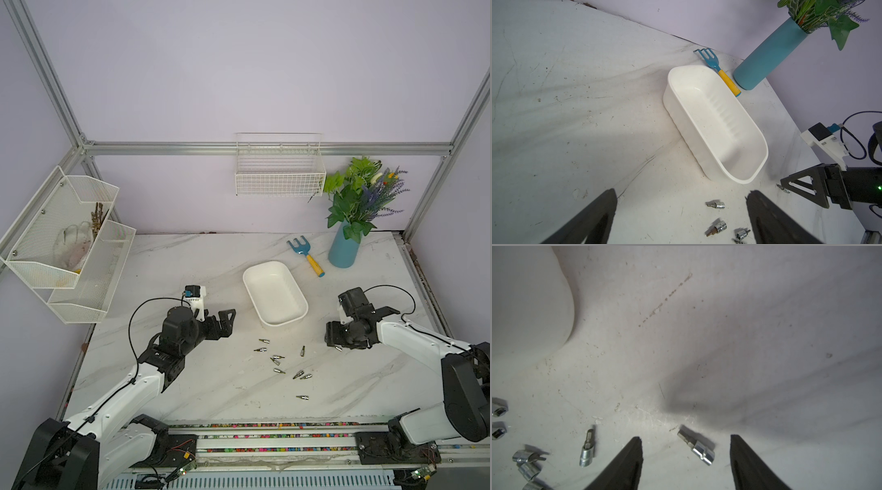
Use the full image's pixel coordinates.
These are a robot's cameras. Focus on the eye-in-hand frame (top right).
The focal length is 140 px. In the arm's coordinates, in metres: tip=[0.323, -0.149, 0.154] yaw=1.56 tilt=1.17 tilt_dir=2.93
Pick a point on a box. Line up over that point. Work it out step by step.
Box: at (682, 126)
Going straight down, the gripper lands at: (641, 216)
Offset right in the picture ~ 0.047 m
Offset up in the picture ~ 0.137 m
Picture right, in the arm's axes = (cos(yaw), sin(yaw)) = (cos(1.56), sin(1.56)) = (0.011, 1.000)
Picture up, in the arm's axes = (-sin(yaw), cos(yaw)) = (-1.000, 0.011)
Move = offset right * picture right + offset up * picture up = 0.047 * (0.011, 1.000) + 0.137 * (-1.000, 0.011) = (-0.136, 0.049) m
New position = tip + move = (0.323, -0.149) + (-0.136, 0.049) = (0.187, -0.100) m
Distance to move = sqrt((-0.136)**2 + 0.049**2) = 0.145 m
Already lined up (within 0.02 m)? 0.145 >= 0.02, so no
